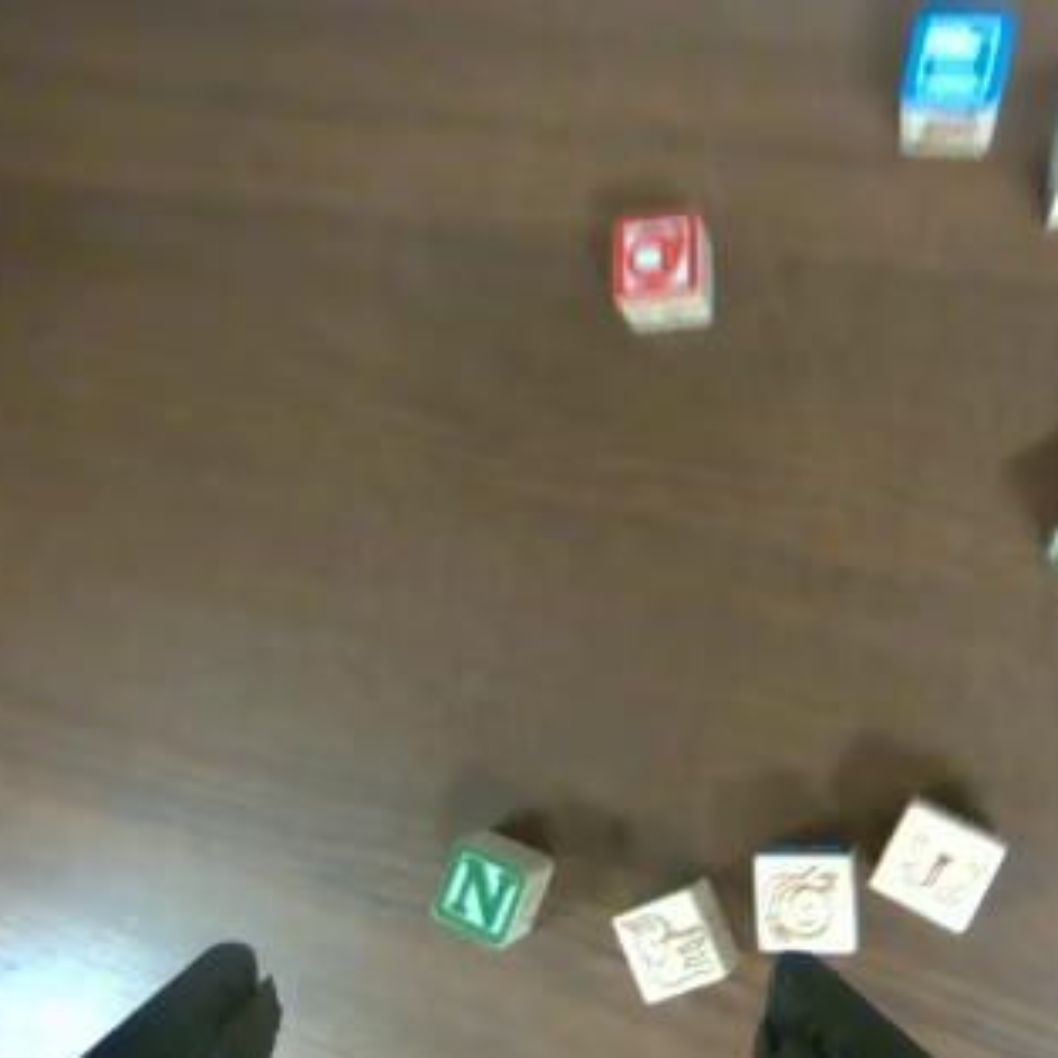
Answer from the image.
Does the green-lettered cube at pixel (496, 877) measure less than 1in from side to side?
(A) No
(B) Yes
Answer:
A
